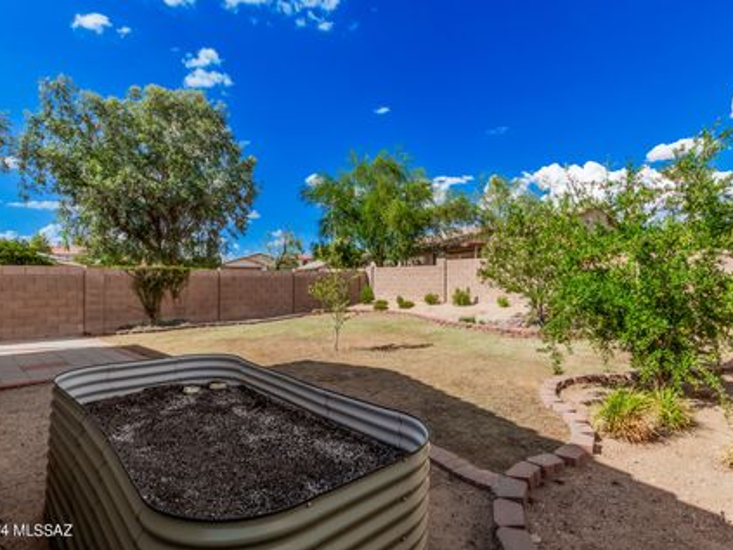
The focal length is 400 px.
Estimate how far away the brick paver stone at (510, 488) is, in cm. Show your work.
Edges: (491, 486), (528, 494)
Physical size: about 25.9 cm
Size in the image = sqrt((528 - 491)^2 + (494 - 486)^2) = 38 px
Distance = focal length * physical size / size in the image = 400 * 25.9 / 38 = 272.6 cm
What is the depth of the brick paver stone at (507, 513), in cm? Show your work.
Edges: (492, 512), (524, 512)
Physical size: about 19.8 cm
Size in the image = 524 - 492 = 32 px
Distance = focal length * physical size / size in the image = 400 * 19.8 / 32 = 247.5 cm
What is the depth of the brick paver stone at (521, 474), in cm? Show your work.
Edges: (512, 465), (542, 480)
Physical size: about 24.4 cm
Size in the image = sqrt((542 - 512)^2 + (480 - 465)^2) = 34 px
Distance = focal length * physical size / size in the image = 400 * 24.4 / 34 = 287.1 cm
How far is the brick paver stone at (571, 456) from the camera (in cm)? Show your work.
Edges: (554, 454), (589, 454)
Physical size: about 28.1 cm
Size in the image = 589 - 554 = 35 px
Distance = focal length * physical size / size in the image = 400 * 28.1 / 35 = 321.1 cm
